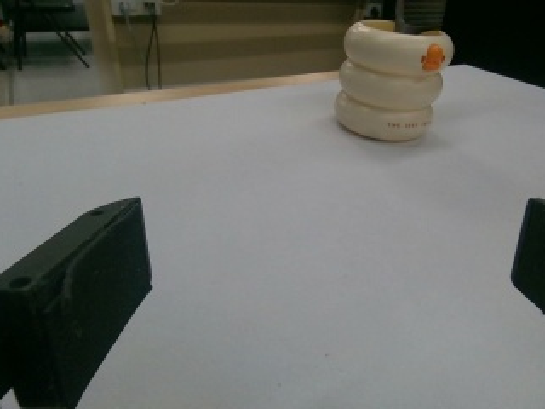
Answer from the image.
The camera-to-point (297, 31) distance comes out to 172.0 cm.
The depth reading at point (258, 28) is 163.6 cm.
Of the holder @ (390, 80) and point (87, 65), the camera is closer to the holder @ (390, 80).
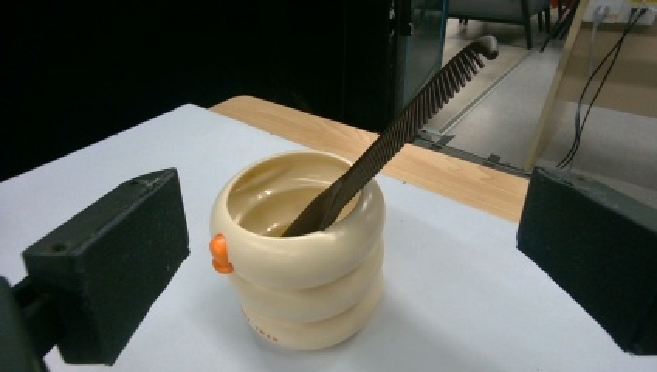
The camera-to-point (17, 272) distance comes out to 29.2 cm.
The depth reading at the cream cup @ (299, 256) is 16.2 cm.
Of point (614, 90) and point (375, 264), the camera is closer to point (375, 264).
